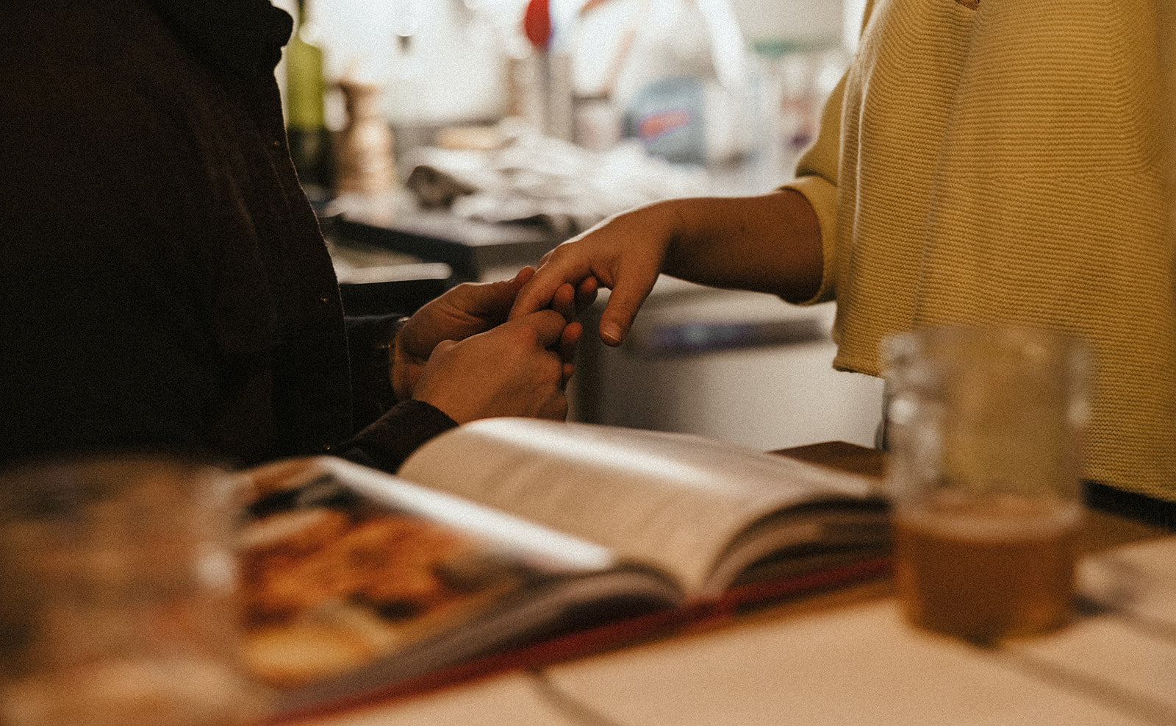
What's the actual width across the glass mug at <985, 476>? [m] Answer in JSON. Answer: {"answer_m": 0.09}
Say which is more distant from the camera: the blurred white cloth at <553, 180> or the glass mug at <985, 476>. Answer in JSON. Answer: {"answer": "blurred white cloth"}
What's the distance to the sweater sleeve at <825, 187> from the camera position? [m] Answer in JSON. Answer: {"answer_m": 1.32}
Okay, and how long is the glass mug at <985, 476>? [m] Answer in JSON. Answer: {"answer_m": 0.14}
